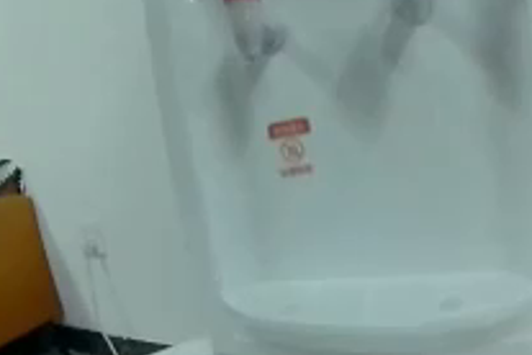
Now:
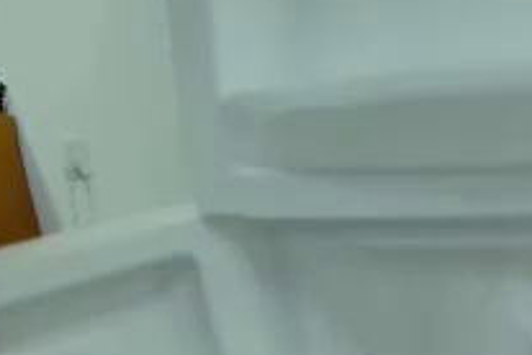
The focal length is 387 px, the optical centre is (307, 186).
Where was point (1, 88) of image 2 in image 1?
[17, 172]
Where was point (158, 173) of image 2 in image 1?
[166, 256]
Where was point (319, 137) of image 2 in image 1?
[276, 334]
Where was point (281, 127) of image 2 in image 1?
[257, 327]
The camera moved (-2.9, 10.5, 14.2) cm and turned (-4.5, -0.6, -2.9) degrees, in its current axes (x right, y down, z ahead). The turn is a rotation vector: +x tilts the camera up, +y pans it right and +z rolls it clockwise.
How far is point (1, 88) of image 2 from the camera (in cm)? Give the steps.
Match in image 1: (17, 172)
Lens distortion: too large to triangulate
Depth by eye ~ 89.5 cm
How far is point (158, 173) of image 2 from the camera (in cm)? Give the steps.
Match in image 1: (166, 256)
Lens distortion: too large to triangulate
Depth by eye ~ 74.7 cm
